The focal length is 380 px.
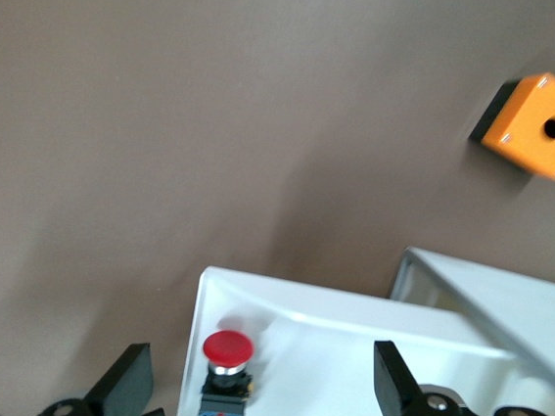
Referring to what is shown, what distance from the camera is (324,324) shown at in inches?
9.47

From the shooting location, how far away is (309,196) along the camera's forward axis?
431mm

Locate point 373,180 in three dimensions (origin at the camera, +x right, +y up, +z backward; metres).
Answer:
(0.108, 0.031, -0.425)

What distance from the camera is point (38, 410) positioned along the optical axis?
0.498m

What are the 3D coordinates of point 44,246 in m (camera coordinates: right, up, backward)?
(-0.271, -0.044, -0.444)

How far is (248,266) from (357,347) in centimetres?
18.5

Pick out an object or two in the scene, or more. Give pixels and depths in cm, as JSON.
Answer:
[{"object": "button", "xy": [227, 375], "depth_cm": 28.0}]

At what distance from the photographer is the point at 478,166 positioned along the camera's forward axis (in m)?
0.419

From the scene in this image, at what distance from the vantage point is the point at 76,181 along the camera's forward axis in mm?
427

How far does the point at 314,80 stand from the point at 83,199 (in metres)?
0.289

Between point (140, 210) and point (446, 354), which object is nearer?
point (446, 354)

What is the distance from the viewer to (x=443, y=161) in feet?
1.375

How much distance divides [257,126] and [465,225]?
265 millimetres

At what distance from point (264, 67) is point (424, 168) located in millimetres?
208

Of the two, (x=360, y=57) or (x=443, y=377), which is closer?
(x=443, y=377)

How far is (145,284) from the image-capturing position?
0.454m

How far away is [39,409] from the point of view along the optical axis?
49.8 cm

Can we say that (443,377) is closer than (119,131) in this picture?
Yes
